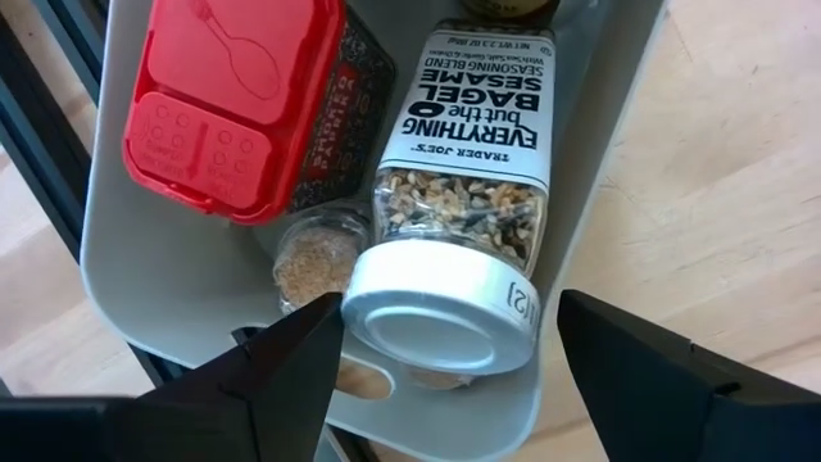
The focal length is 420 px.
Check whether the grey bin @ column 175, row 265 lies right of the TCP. No.
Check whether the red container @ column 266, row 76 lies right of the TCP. No.
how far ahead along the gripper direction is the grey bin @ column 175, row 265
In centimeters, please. Around 3.7 centimeters to go.
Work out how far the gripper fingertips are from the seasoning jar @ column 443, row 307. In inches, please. roughly 1.0 inches
